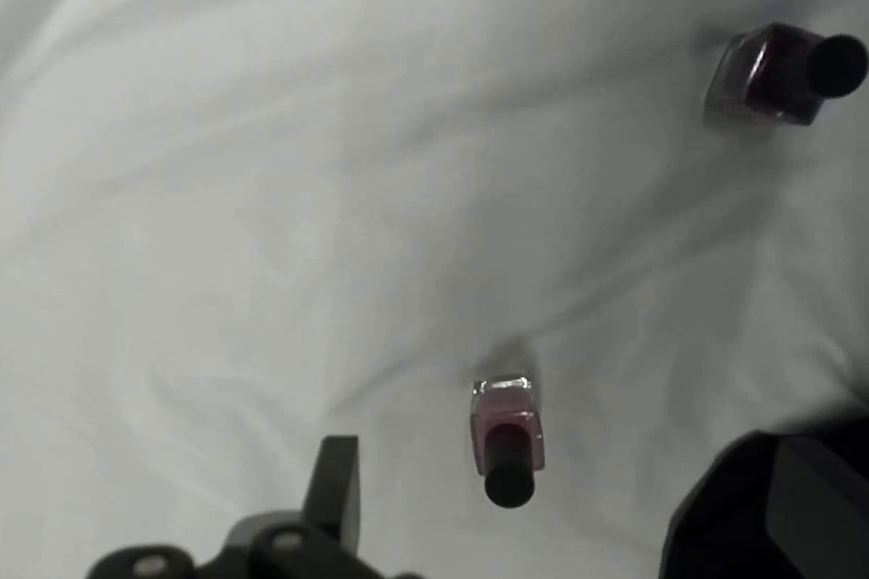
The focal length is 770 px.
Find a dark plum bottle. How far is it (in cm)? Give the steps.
Pixel: (782, 77)
Opposite edges: (783, 122), (792, 25)
Apparent size = sqrt((792 - 783)^2 + (122 - 25)^2) = 97 px
Actual size: about 3.1 cm
Distance from the camera = focal length * actual size / apparent size = 770 * 3.1 / 97 = 24.6 cm
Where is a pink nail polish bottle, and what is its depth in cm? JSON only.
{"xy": [506, 410], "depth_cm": 29.6}
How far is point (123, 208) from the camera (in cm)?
33.1
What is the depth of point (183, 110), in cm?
31.6
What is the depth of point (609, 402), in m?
0.330
